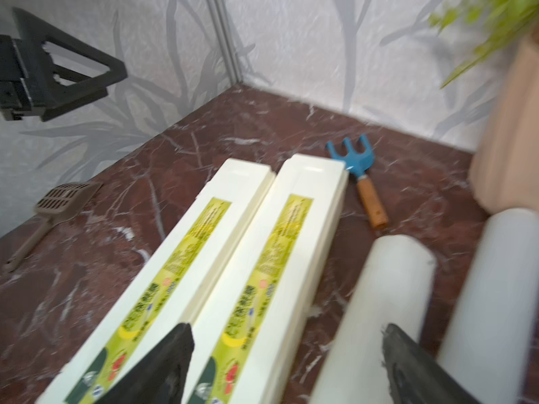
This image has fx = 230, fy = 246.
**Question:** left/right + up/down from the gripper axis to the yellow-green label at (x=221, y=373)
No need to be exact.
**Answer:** Move 5 centimetres left and 10 centimetres down.

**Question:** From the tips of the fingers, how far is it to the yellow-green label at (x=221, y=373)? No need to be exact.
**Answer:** It measures 12 centimetres.

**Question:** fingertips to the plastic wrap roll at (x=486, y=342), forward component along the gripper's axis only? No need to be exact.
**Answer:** Close to 7 centimetres.

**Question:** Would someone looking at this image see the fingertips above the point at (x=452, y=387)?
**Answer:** Yes.

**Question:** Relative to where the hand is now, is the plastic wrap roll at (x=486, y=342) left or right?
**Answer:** Right, no doubt.

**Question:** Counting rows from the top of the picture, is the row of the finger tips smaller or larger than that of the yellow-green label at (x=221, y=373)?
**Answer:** The row number is smaller for the finger tips.

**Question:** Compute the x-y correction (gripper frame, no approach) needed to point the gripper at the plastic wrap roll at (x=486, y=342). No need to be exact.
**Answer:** The gripper should go 18 centimetres right and 10 centimetres down.

